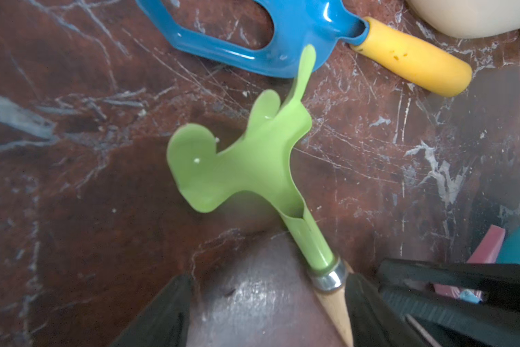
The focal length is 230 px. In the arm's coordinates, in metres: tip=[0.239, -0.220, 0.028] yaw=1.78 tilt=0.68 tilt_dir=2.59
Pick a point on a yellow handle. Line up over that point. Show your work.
Yellow handle: pixel (424, 64)
Spot straight below the gripper: (247, 266)
Gap right in the picture ≈ 0.115 m
Gap up in the picture ≈ 0.105 m
Picture right, in the arm's axes = (cos(yaw), sin(yaw)) = (cos(1.78), sin(1.78)) = (-0.208, 0.978)
Picture up, in the arm's axes = (-sin(yaw), cos(yaw)) = (-0.978, -0.208)
Move = gap right * picture right + gap up * picture up = 0.115 * (-0.208, 0.978) + 0.105 * (-0.978, -0.208) = (-0.127, 0.091) m
New position = tip + move = (0.239, -0.220) + (-0.127, 0.091) = (0.112, -0.129) m
Distance to move = sqrt((-0.127)^2 + 0.091^2) = 0.156 m
Lined up already (within 0.02 m)? 0.156 >= 0.02, so no
